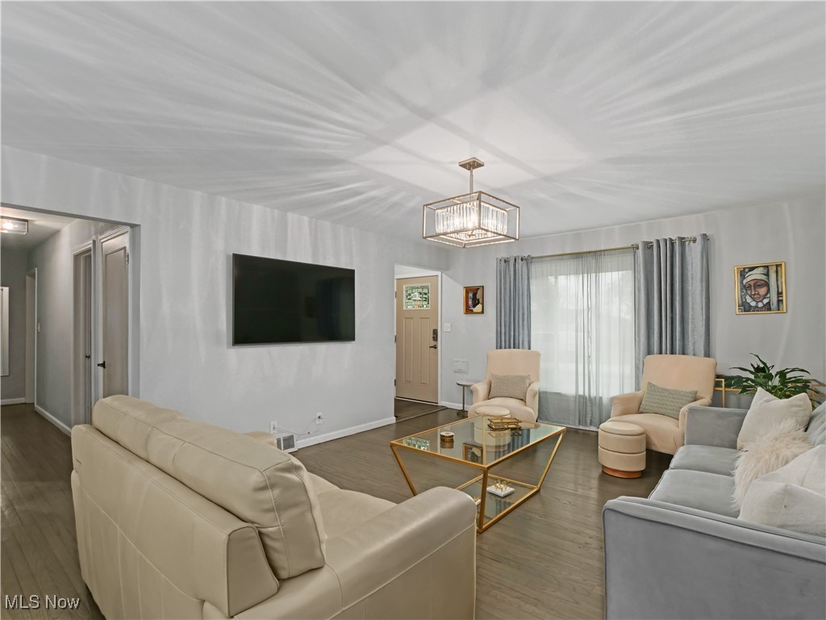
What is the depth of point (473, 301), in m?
5.586
